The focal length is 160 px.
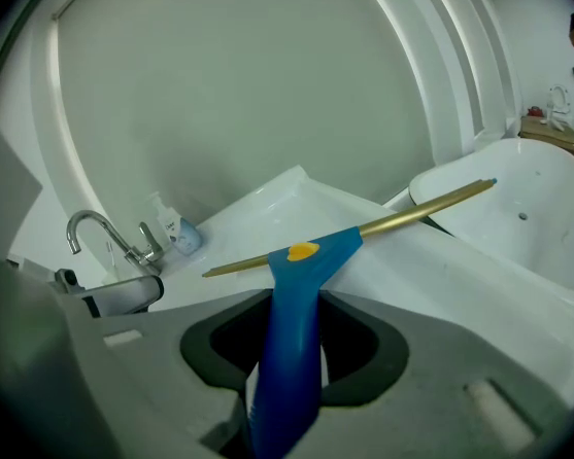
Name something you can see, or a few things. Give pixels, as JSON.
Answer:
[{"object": "squeegee", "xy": [299, 262]}]

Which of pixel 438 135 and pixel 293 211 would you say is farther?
pixel 438 135

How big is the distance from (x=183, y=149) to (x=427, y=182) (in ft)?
2.550

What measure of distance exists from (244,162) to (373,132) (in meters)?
0.513

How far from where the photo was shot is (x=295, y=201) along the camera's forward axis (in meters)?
0.361

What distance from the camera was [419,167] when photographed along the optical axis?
23.61 inches

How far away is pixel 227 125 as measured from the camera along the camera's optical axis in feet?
1.392

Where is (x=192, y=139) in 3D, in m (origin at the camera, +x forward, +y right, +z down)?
(0.423, -0.314, -0.285)

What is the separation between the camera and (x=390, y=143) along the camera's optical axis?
52.8 cm

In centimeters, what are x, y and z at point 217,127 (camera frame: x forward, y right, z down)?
(42.2, -22.7, -32.1)

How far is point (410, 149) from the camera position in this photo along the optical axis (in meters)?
0.552

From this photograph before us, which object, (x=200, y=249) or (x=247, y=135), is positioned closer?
(x=200, y=249)

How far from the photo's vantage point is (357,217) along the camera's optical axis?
18.3 cm

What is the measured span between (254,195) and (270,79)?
15.43 inches

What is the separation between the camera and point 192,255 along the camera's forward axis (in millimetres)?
356

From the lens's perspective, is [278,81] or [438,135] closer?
[278,81]

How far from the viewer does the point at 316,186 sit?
12.17 inches

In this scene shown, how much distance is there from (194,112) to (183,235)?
0.391m
